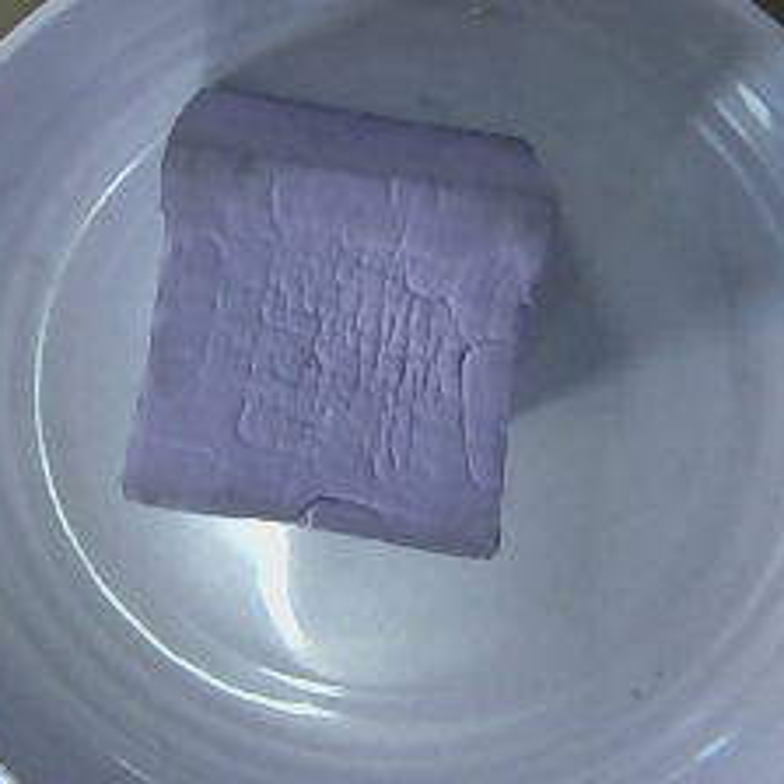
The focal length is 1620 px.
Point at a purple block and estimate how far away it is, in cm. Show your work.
Position in the image: (334, 327)
Edges: (158, 292), (521, 352)
Span in pixels = √((521 − 158)² + (352 − 292)²) = 368 px
Real span ≈ 5.6 cm
Distance from the camera = focal length × real span / span in pixels = 1620 × 5.6 / 368 = 24.7 cm
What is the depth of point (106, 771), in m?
0.317
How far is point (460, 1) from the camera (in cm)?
28.7
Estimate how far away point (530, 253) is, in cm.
24.2
